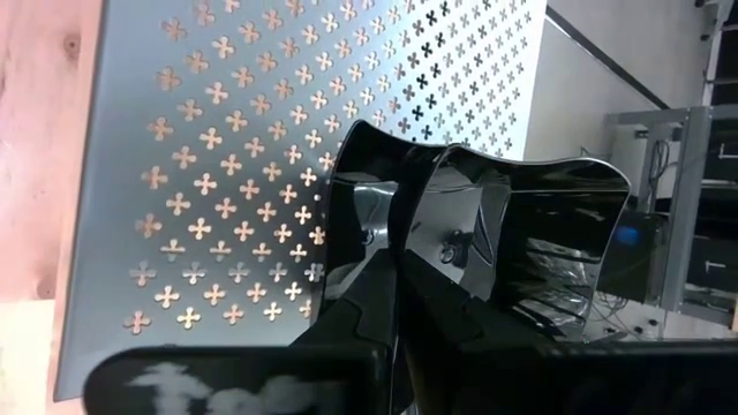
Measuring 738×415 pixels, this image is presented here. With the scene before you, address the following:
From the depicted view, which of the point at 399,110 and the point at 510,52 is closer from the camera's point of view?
the point at 399,110

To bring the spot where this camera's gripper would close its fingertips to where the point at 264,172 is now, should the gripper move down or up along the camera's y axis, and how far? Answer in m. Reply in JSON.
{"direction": "up", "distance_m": 0.032}

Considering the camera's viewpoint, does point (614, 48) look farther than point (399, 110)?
Yes

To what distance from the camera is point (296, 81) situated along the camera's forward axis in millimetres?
148

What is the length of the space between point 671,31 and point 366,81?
3.76 meters

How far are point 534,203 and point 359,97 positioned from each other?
86mm

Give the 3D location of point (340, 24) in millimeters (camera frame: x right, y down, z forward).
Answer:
(-11, -77, 157)

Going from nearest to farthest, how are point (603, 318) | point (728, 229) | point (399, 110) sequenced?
point (399, 110) → point (728, 229) → point (603, 318)

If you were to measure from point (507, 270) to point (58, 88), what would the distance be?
266 millimetres

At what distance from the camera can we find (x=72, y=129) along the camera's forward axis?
0.23 m

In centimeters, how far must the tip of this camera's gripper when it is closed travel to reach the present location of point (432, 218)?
3.9

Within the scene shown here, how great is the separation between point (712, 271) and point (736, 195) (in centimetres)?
41.5

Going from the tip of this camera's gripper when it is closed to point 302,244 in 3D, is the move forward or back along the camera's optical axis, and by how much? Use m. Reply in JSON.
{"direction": "forward", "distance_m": 0.049}

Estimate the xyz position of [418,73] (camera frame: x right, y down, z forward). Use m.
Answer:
(0.025, -0.067, 0.186)

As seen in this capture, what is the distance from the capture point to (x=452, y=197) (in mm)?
143

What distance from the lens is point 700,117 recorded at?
6.737ft

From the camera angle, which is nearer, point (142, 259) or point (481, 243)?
point (142, 259)

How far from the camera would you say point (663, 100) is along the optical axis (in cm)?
289.6

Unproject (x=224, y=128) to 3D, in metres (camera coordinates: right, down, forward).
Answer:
(-0.051, -0.028, 0.134)

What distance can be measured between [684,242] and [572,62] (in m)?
1.16

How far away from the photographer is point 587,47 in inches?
84.51

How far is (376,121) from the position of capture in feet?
0.57

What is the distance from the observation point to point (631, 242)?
2.03 meters

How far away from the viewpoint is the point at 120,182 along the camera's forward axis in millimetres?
116

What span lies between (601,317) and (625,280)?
1.903 ft

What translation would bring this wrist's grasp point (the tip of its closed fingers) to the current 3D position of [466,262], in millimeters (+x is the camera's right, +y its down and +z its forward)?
(29, 3, 40)

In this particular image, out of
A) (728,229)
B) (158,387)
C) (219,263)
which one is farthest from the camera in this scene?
(728,229)
